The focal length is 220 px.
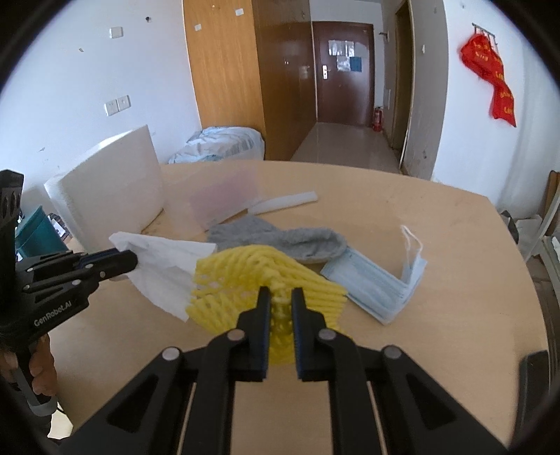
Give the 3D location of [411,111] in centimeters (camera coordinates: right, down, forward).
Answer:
(126.7, -122.5, 151.3)

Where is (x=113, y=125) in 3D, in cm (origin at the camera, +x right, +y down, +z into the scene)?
(-95.5, -64.4, 81.8)

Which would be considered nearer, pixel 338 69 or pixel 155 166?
pixel 155 166

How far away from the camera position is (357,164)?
2115 mm

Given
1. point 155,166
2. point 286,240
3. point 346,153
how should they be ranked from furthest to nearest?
point 346,153 > point 155,166 > point 286,240

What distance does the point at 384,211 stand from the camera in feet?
0.973

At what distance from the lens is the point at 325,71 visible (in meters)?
2.790

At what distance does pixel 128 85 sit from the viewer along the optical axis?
0.791m

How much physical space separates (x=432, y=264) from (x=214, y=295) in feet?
0.814

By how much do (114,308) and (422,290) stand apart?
37.1cm

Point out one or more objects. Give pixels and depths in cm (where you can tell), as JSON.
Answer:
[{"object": "grey sock", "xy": [280, 240], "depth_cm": 23.6}, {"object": "yellow foam net", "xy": [259, 273]}]

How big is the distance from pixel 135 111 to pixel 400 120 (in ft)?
9.201

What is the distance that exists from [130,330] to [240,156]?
1.327 meters

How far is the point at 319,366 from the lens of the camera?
0.063 meters

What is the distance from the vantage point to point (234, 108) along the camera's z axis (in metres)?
1.421

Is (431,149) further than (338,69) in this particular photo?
No

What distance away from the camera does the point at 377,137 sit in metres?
2.850

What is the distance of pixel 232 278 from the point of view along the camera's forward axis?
0.391 feet
